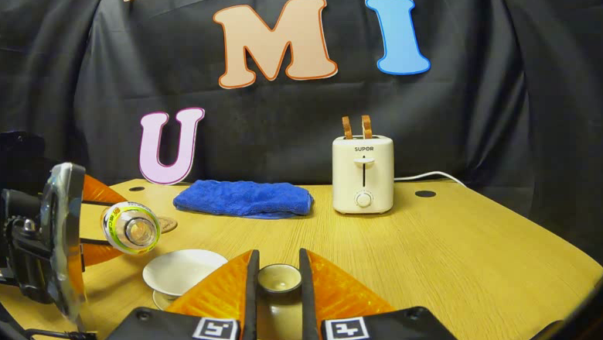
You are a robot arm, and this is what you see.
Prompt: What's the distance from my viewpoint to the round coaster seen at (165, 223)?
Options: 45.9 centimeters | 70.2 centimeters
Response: 45.9 centimeters

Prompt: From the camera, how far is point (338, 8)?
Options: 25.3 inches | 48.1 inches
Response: 25.3 inches

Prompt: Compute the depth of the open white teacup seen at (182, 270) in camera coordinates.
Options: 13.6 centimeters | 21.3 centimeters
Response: 21.3 centimeters

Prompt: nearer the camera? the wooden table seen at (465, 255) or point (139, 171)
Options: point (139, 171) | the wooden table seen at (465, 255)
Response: the wooden table seen at (465, 255)

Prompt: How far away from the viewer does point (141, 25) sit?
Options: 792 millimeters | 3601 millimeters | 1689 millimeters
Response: 792 millimeters

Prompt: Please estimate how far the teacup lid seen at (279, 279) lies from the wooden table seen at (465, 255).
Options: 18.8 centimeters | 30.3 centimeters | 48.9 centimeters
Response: 30.3 centimeters

